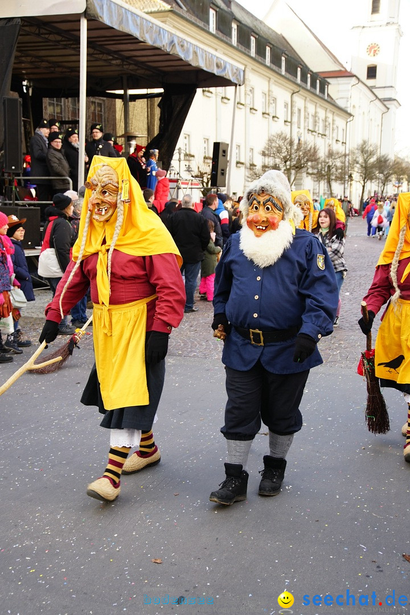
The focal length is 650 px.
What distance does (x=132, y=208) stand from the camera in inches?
155

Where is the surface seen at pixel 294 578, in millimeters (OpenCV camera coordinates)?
(412, 1246, 2982)

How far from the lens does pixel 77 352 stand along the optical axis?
26.2ft

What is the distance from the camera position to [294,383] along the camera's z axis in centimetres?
377

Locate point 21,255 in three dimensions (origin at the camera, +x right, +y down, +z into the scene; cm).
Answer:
(-231, -66, 818)

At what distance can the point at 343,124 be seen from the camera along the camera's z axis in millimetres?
62969

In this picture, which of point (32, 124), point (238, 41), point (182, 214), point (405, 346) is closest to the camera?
point (405, 346)

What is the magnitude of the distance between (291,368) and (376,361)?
4.24 ft

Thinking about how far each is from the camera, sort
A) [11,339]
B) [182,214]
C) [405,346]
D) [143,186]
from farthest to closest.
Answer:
[143,186] > [182,214] > [11,339] > [405,346]

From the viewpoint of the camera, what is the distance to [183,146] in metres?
30.0

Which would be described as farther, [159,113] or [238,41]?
[238,41]

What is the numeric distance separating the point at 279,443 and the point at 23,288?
17.5 ft

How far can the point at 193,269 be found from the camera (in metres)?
10.8

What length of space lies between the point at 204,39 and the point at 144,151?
16.7 meters

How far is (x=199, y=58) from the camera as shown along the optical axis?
585 inches

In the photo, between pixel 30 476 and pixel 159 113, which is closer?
pixel 30 476

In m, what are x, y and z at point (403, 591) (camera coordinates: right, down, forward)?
(0.88, 1.26, 2.88)

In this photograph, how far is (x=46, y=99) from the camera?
20.4 meters

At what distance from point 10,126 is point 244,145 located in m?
27.8

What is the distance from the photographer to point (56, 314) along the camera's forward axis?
13.5 ft

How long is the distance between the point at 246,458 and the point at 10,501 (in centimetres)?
142

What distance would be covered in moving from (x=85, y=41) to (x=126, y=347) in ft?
29.5

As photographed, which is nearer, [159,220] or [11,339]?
[159,220]
